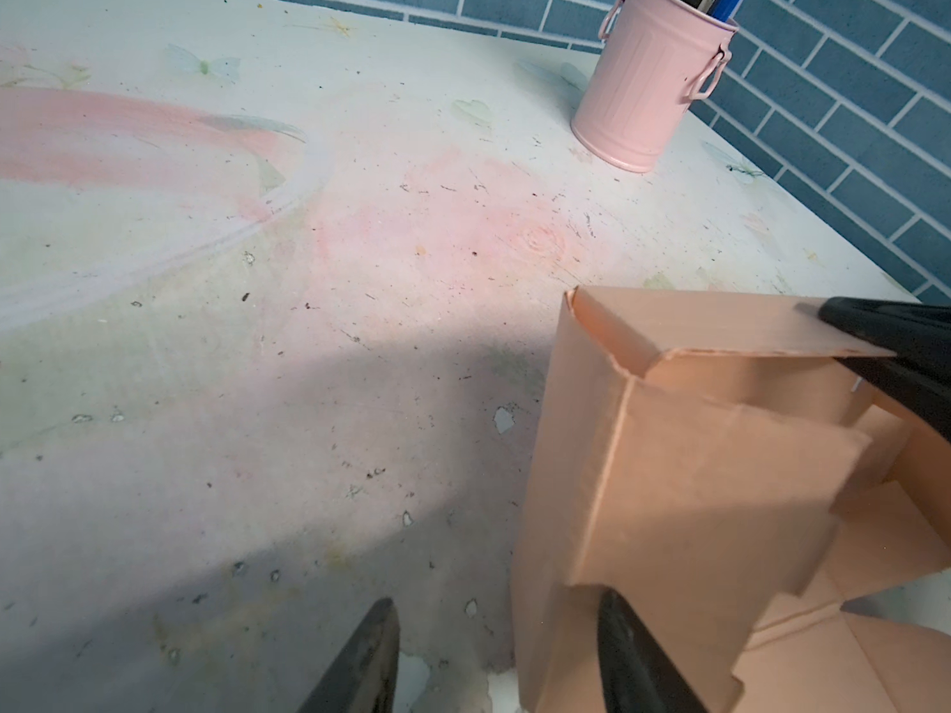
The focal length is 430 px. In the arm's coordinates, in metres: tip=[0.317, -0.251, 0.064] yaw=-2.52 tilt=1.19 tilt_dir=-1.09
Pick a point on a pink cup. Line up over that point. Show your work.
Pink cup: pixel (667, 46)
Where the gripper would land: (430, 659)
Offset right in the image ≈ 0.136 m
Offset up in the image ≈ 0.379 m
Image right, in the arm's axes = (cos(yaw), sin(yaw)) = (cos(-2.52), sin(-2.52)) = (-0.813, -0.582)
Image up, in the arm's axes = (-sin(yaw), cos(yaw)) = (0.582, -0.813)
Move = offset right × image right + offset up × image up = 0.136 × (-0.813, -0.582) + 0.379 × (0.582, -0.813) = (0.110, -0.387) m
Target = tip + move = (0.317, -0.251) + (0.110, -0.387) = (0.427, -0.638) m
Distance to move = √(0.110² + (-0.387)²) = 0.402 m
Lined up already (within 0.02 m)? 0.402 ≥ 0.02, so no
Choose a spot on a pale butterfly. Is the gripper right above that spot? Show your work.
Pale butterfly: pixel (225, 67)
Where the gripper would land: (430, 659)
Offset right in the image ≈ -0.167 m
Offset up in the image ≈ 0.309 m
Image right, in the arm's axes = (cos(yaw), sin(yaw)) = (cos(-2.52), sin(-2.52)) = (-0.813, -0.582)
Image up, in the arm's axes = (-sin(yaw), cos(yaw)) = (0.582, -0.813)
Move = offset right × image right + offset up × image up = -0.167 × (-0.813, -0.582) + 0.309 × (0.582, -0.813) = (0.316, -0.154) m
Target = tip + move = (0.317, -0.251) + (0.316, -0.154) = (0.633, -0.405) m
Distance to move = √(0.316² + (-0.154)²) = 0.352 m
Lined up (within 0.02 m)? 0.352 ≥ 0.02, so no
